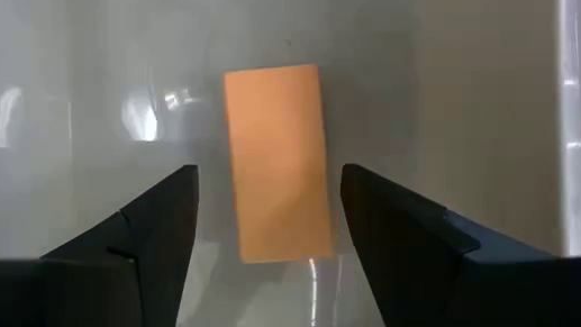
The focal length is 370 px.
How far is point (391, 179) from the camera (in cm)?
13.0
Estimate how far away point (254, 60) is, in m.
0.132
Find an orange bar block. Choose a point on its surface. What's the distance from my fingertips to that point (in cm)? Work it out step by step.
Where the fingertips would meet: pixel (279, 186), depth ≈ 10.9 cm
Orange bar block: pixel (274, 161), depth ≈ 11.5 cm
Ahead = object depth - fingertip depth = 11.5 - 10.9 = 0.6 cm
Right of the fingertips ≈ -0.1 cm
Down from the fingertips ≈ -0.7 cm
Distance = √(ahead² + right² + down²) = √(0.6² + (-0.1)² + (-0.7)²) = 0.9 cm
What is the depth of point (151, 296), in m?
0.066
